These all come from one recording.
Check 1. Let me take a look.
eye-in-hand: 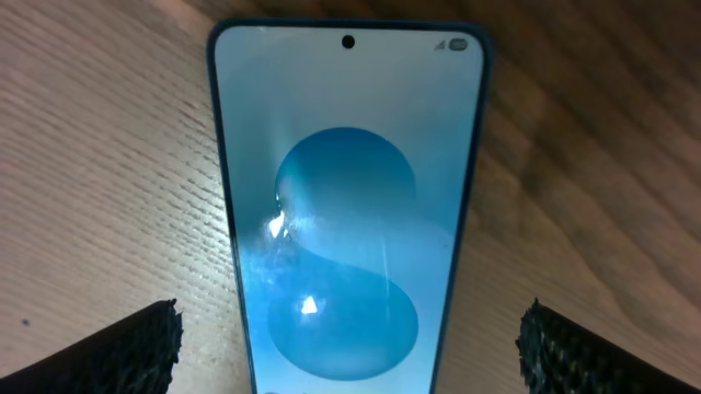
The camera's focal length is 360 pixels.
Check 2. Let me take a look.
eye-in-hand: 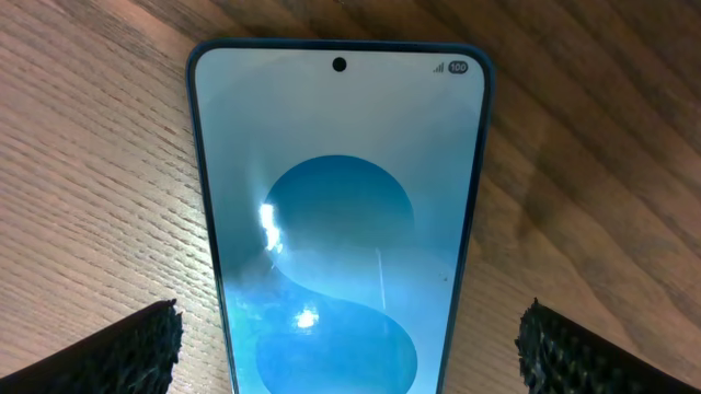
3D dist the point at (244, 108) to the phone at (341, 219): 3.9 cm
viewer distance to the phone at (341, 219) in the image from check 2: 10.1 cm
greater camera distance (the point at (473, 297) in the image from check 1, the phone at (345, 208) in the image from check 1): the point at (473, 297) in the image from check 1
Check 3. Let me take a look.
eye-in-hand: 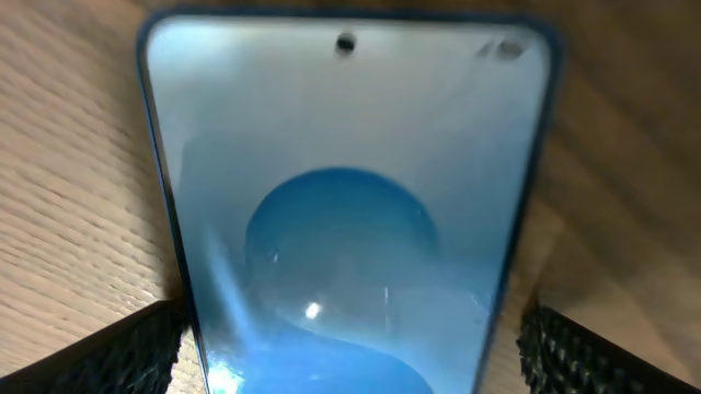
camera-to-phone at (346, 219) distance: 7.7 cm
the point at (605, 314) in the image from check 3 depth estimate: 9.7 cm
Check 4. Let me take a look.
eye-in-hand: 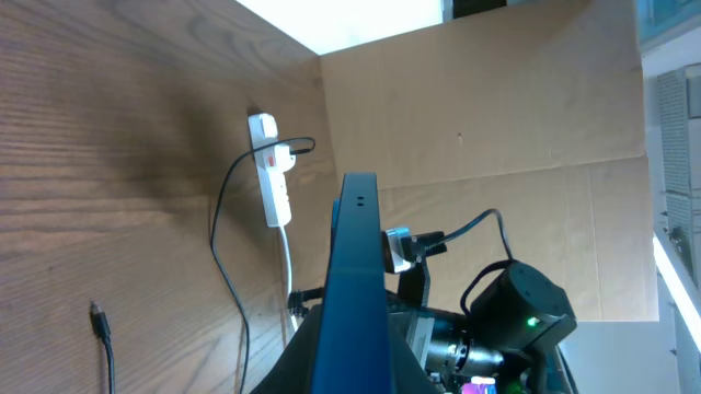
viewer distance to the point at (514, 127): 88.6 cm
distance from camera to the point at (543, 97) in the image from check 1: 10.7 cm
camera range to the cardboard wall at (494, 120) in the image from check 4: 89.9 cm
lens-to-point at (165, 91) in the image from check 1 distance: 10.7 cm
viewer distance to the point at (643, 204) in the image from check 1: 12.1 cm
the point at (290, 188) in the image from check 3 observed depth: 7.4 cm
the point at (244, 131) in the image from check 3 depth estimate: 6.9 cm
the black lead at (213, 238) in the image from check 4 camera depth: 50.8 cm
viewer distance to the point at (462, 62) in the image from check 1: 9.5 cm
